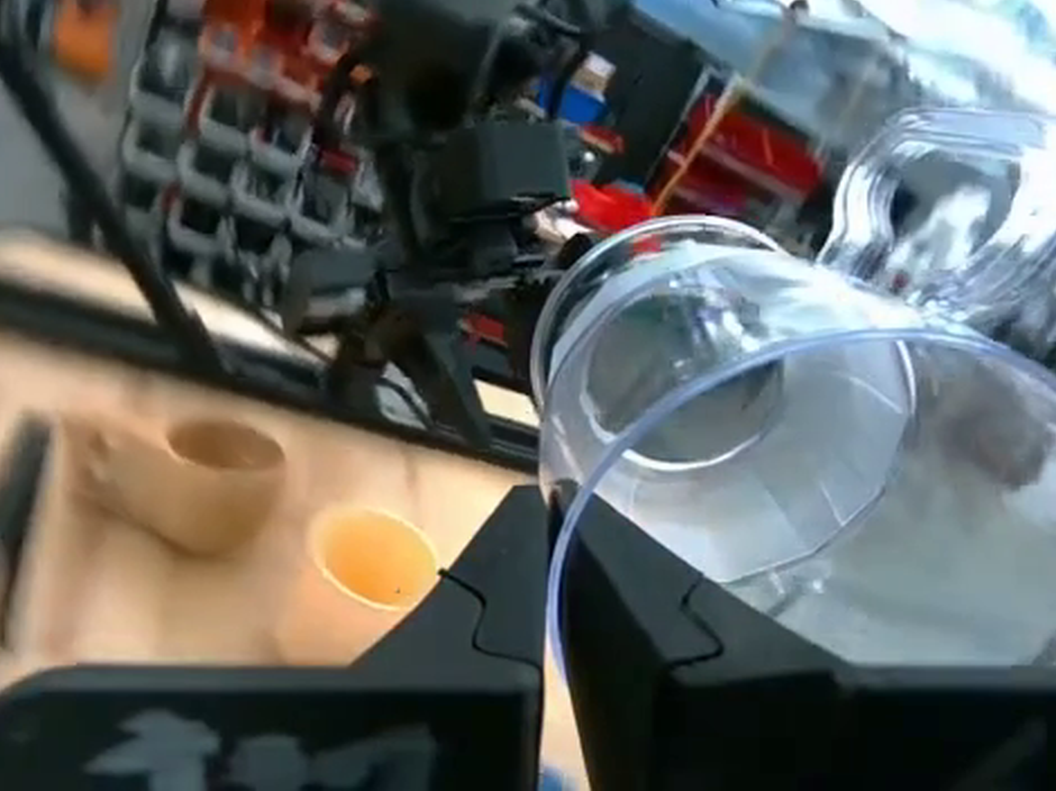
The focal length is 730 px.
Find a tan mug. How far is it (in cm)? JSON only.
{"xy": [189, 477], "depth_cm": 45.8}
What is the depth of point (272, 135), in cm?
205.4
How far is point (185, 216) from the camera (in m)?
2.088
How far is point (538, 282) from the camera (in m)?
0.364
